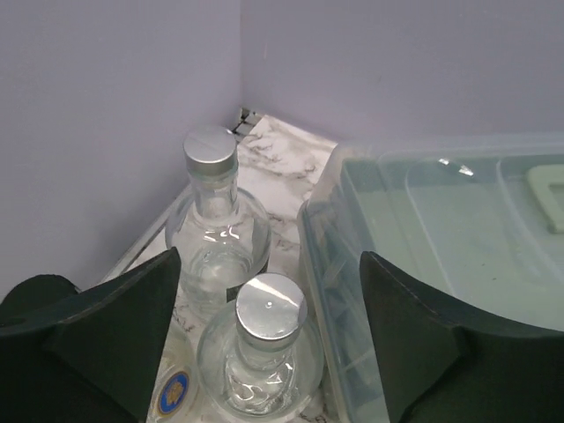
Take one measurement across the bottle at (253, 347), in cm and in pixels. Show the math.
Real size: about 9.1 cm
Edges: (198, 347), (321, 347)
Size in the image = 321 - 198 = 123 px
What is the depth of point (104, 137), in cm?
34.1
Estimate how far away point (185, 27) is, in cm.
38.1
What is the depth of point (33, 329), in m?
0.067
